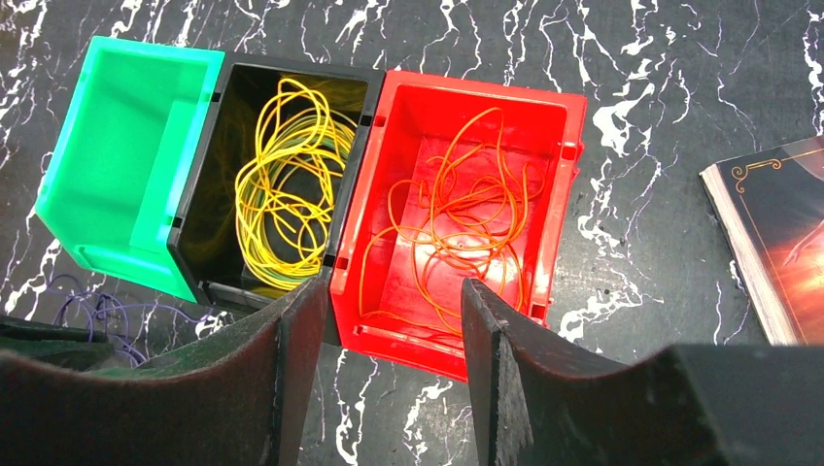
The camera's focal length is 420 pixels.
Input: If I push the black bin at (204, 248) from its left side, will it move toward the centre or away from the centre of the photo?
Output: toward the centre
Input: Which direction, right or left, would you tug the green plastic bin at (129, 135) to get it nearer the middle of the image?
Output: right
